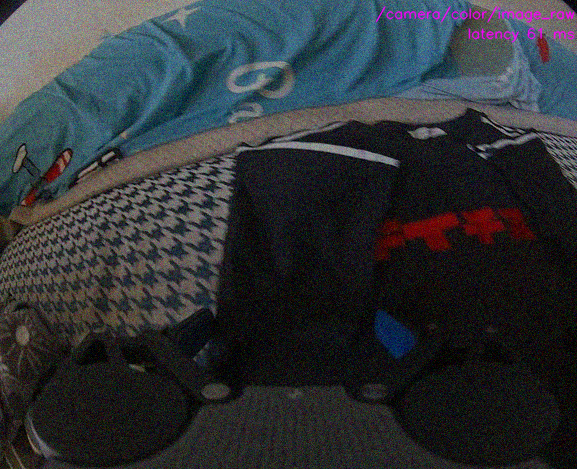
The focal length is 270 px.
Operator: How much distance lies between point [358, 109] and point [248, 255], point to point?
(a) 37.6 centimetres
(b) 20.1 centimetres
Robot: (b)
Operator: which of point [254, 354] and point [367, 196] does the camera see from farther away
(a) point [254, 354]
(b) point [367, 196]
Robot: (b)
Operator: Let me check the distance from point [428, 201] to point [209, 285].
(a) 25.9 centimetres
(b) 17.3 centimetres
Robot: (b)
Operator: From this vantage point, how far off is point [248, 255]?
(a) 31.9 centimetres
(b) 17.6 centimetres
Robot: (b)
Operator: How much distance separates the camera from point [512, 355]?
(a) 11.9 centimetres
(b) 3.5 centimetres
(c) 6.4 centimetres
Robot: (c)
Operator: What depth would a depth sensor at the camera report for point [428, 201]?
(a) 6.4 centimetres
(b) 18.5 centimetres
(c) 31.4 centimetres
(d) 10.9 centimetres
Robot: (b)
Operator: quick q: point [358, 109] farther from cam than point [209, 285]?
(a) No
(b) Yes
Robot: (b)
